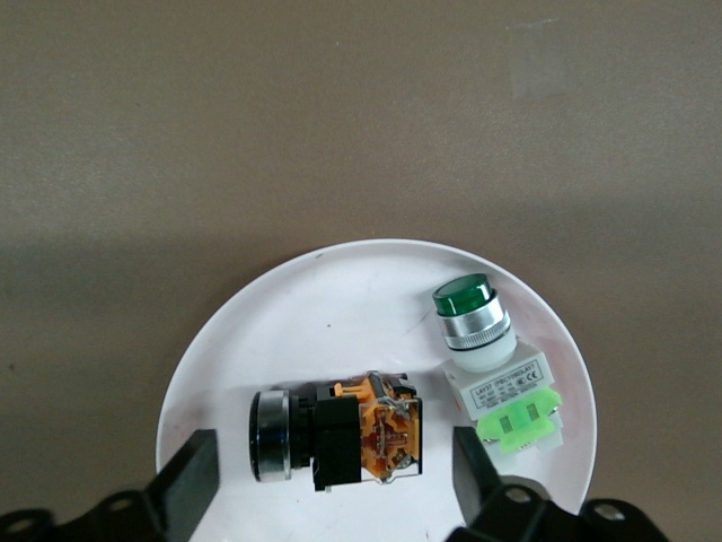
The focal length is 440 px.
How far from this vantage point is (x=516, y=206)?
0.624 ft

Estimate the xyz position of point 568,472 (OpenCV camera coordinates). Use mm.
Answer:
(93, 90, 199)

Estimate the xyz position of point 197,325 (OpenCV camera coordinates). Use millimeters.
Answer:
(-71, 21, 185)

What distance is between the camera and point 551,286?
0.198m

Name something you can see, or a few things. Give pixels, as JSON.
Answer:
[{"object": "clear-and-green push-button component", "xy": [498, 360]}]

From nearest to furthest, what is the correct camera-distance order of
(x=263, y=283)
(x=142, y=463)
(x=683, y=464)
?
(x=263, y=283) → (x=142, y=463) → (x=683, y=464)

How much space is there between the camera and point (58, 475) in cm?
19.0

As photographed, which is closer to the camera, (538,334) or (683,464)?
(538,334)

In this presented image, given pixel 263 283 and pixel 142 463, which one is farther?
pixel 142 463

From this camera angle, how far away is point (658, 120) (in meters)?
0.190

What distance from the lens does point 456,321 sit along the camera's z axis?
170 mm

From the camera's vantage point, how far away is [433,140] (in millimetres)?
182

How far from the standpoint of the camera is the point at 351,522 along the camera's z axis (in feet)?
0.675

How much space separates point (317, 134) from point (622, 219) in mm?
140

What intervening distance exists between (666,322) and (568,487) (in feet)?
0.296

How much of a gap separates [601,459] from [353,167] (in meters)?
0.185

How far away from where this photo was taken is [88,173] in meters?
0.172

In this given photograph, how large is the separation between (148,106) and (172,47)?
0.95 inches
